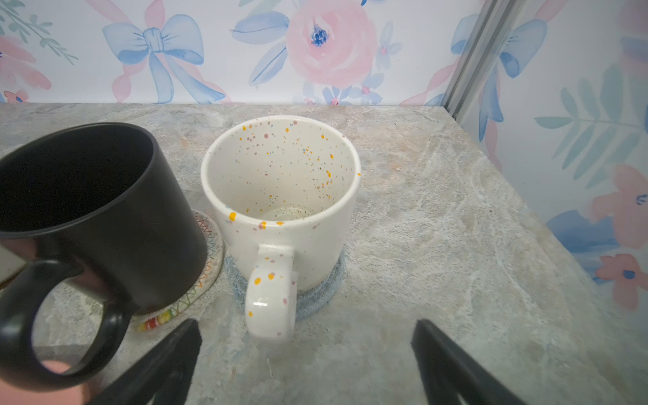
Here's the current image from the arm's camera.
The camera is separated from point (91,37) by 33.3 cm.
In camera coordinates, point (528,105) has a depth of 31.1 cm.
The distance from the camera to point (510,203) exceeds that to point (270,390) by 11.1 cm.
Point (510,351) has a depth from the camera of 16.2 cm.
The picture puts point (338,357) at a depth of 15.7 cm.
